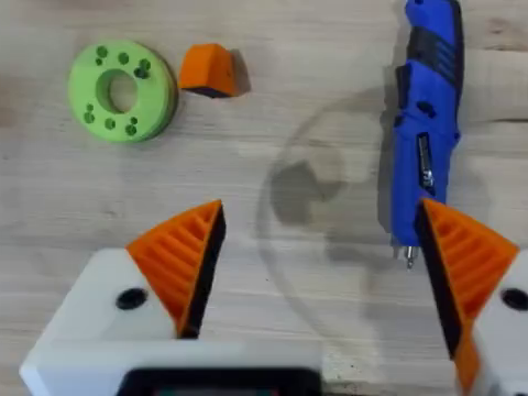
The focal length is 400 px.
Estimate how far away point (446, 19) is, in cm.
31.2
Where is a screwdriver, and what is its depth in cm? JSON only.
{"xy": [425, 122], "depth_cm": 32.0}
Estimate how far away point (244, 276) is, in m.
0.388
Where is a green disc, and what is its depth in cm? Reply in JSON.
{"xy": [120, 90], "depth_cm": 36.6}
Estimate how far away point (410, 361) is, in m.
0.394
